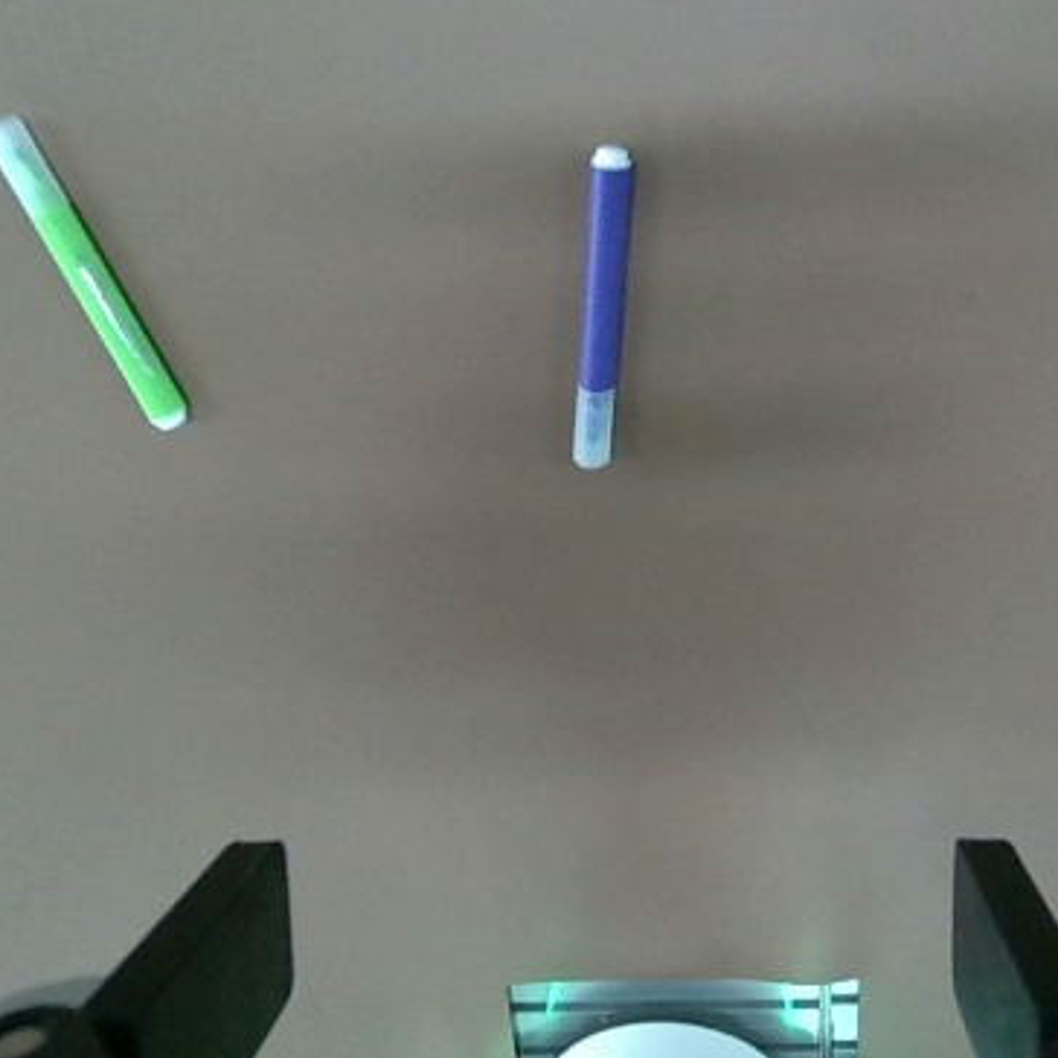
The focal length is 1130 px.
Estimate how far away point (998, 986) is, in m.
0.13
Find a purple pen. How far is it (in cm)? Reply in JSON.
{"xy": [611, 167], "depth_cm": 42.3}
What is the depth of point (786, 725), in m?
0.55
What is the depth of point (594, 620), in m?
0.52
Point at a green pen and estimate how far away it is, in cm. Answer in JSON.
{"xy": [10, 143], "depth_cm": 42.6}
